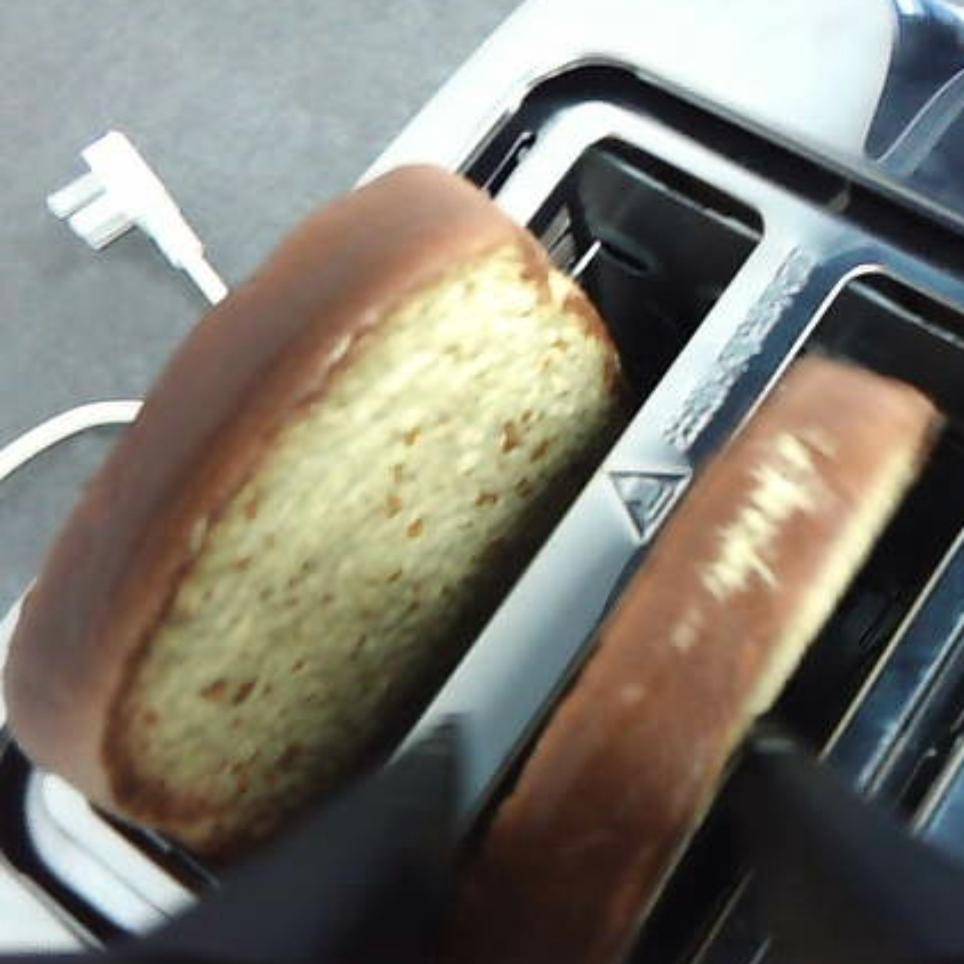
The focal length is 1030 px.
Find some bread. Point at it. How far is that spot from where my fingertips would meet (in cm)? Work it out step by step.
Where the fingertips would meet: pixel (601, 747), depth ≈ 13.3 cm
Bread: pixel (343, 467), depth ≈ 14.3 cm
Forward = object depth − fingertip depth = 14.3 − 13.3 = 1.0 cm
Right of the fingertips ≈ -3.6 cm
Down from the fingertips ≈ -3.7 cm
Total distance = √(forward² + right² + down²) = √(1.0² + (-3.6)² + (-3.7)²) = 5.3 cm
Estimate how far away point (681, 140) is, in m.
0.18
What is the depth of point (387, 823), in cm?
9.9
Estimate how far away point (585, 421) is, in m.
0.17
